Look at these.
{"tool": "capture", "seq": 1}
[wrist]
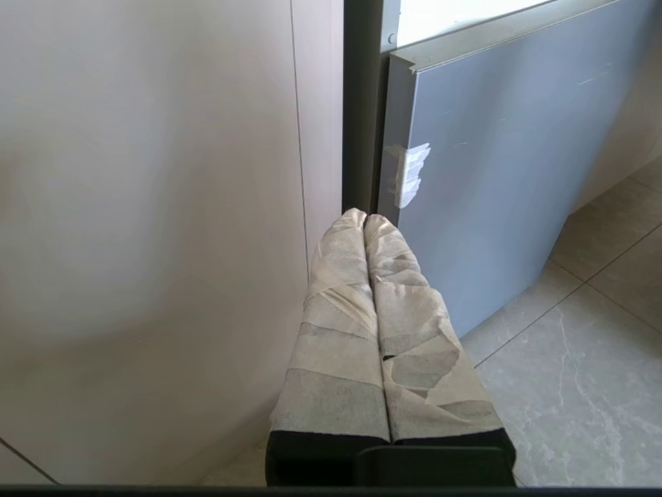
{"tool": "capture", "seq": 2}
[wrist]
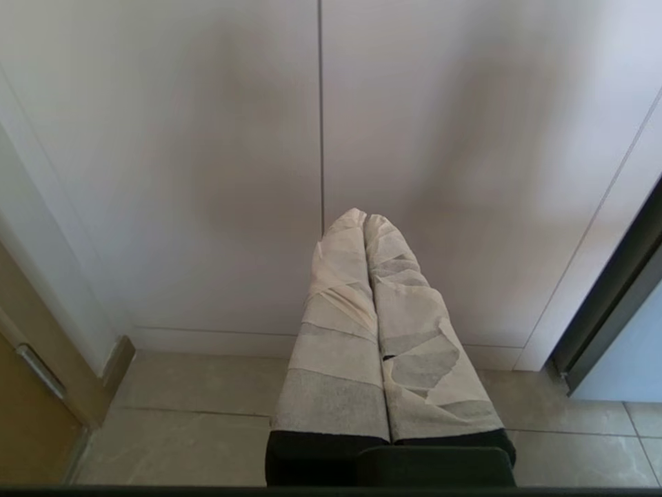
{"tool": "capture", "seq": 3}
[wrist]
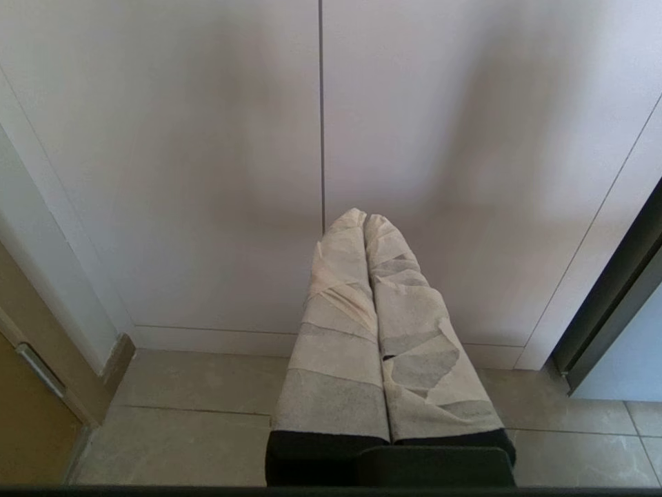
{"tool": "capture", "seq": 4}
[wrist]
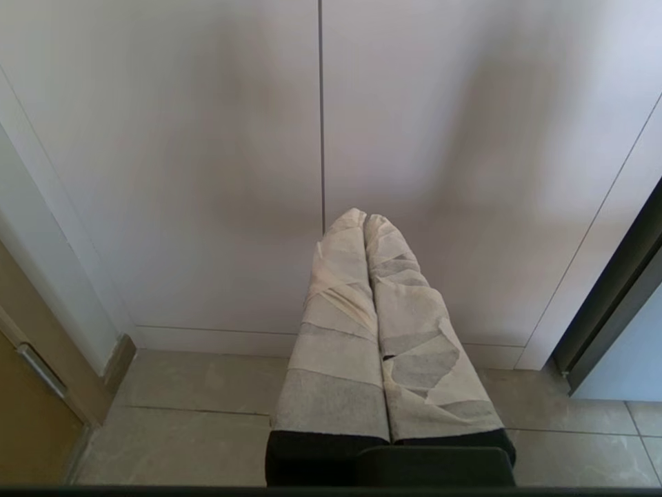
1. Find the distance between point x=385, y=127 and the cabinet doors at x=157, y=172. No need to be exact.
About 37 cm.
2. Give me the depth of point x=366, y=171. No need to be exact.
About 74 cm.
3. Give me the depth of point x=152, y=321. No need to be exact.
About 103 cm.
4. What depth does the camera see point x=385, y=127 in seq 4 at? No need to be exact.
About 68 cm.
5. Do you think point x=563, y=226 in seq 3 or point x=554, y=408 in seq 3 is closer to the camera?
Point x=563, y=226 in seq 3.
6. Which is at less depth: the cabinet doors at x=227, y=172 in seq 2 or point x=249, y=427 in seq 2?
The cabinet doors at x=227, y=172 in seq 2.
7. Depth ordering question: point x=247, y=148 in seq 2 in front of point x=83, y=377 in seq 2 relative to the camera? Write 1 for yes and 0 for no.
1
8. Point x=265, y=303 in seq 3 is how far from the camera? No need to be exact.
About 98 cm.
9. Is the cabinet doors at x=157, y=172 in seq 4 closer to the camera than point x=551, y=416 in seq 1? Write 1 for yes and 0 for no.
1
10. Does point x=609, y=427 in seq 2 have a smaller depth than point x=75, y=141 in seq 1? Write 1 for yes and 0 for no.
0
